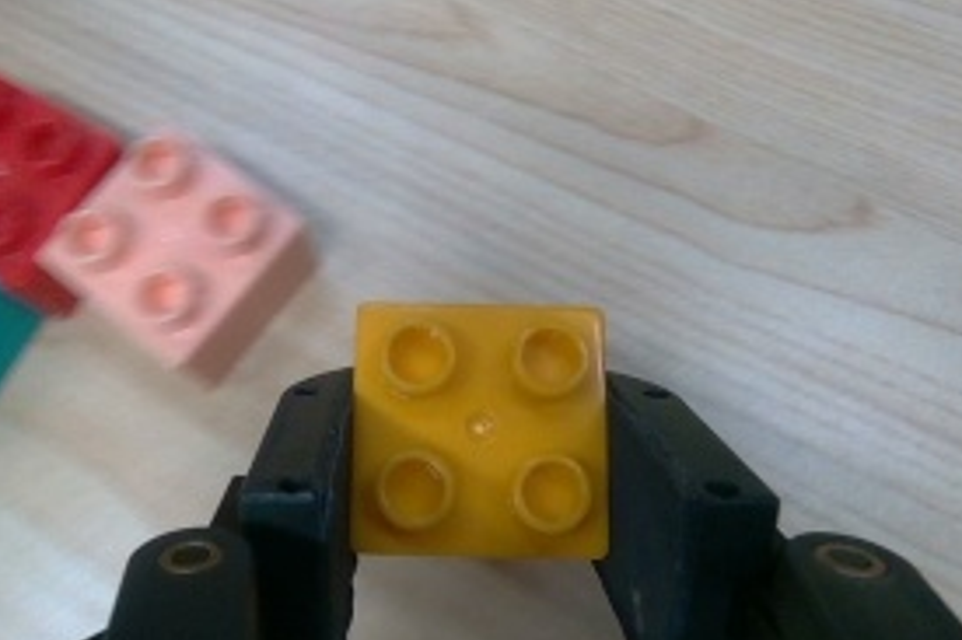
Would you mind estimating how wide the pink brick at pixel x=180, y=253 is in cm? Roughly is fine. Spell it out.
three centimetres
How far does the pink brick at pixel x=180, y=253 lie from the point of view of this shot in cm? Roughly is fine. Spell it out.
twelve centimetres
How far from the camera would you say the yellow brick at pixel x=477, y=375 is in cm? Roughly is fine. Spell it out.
nine centimetres
